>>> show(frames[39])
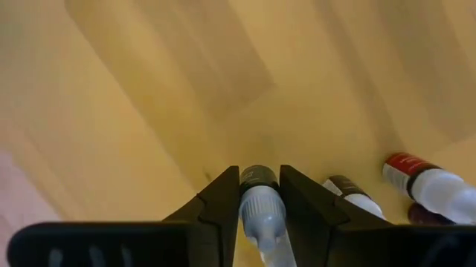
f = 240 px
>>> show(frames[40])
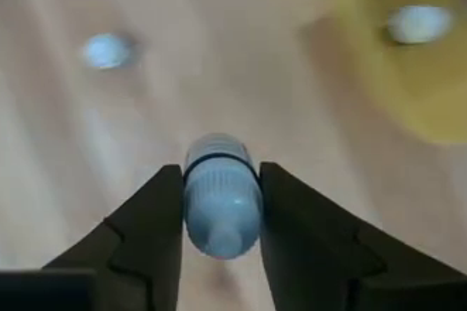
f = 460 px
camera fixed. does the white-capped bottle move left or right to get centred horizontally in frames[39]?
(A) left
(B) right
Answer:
A
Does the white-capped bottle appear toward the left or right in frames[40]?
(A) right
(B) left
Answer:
B
